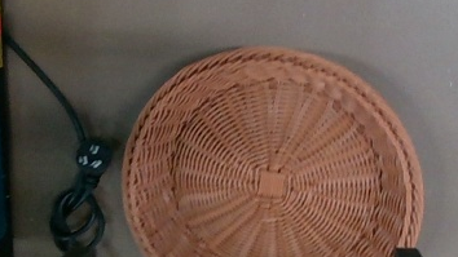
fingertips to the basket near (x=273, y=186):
357 mm
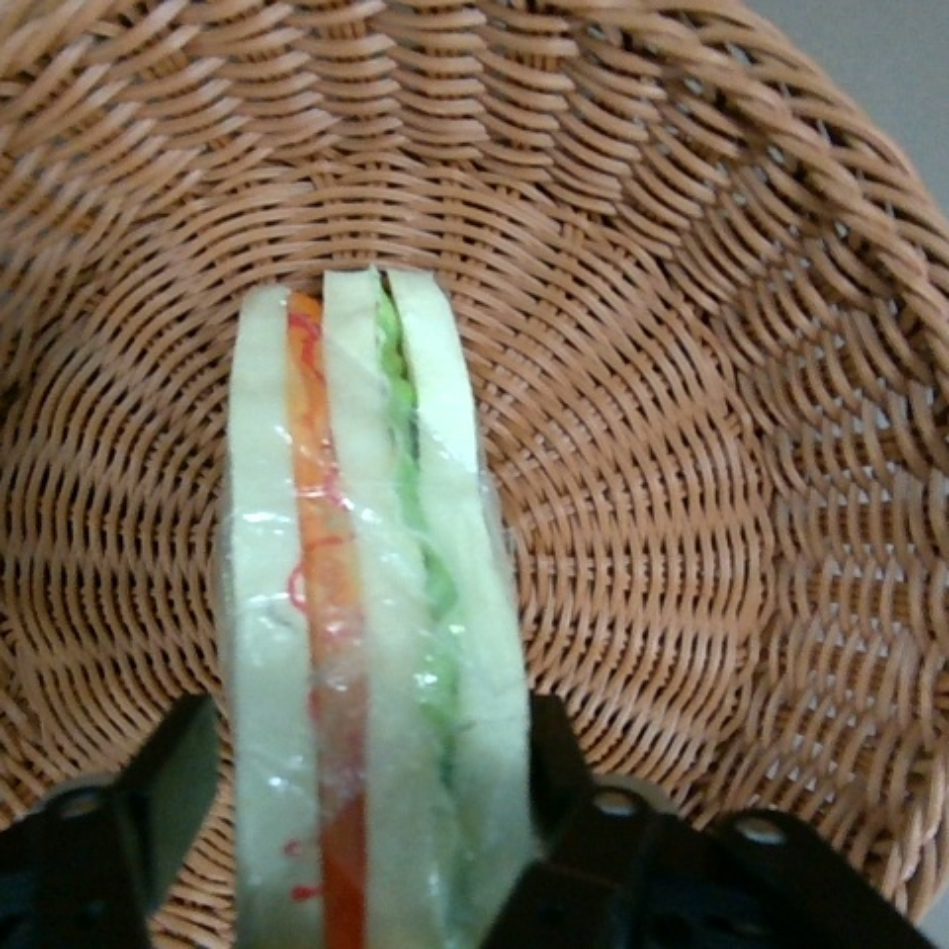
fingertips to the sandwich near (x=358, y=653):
47 mm
